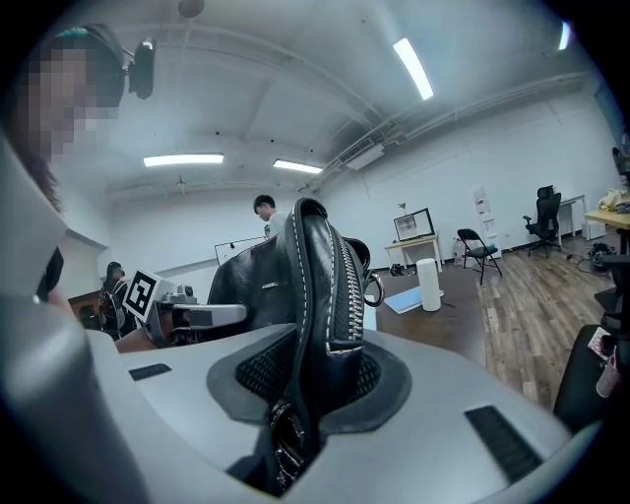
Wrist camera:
- the spot at pixel (203, 165) range from camera (feet): 7.6
- the spot at pixel (253, 128) range from camera (feet): 6.7
- the spot at pixel (344, 207) range from camera (feet): 14.4
- the spot at pixel (242, 149) range from camera (feet): 7.9
- the spot at pixel (384, 185) range from camera (feet): 11.1
- the spot at pixel (366, 129) range from camera (feet): 8.8
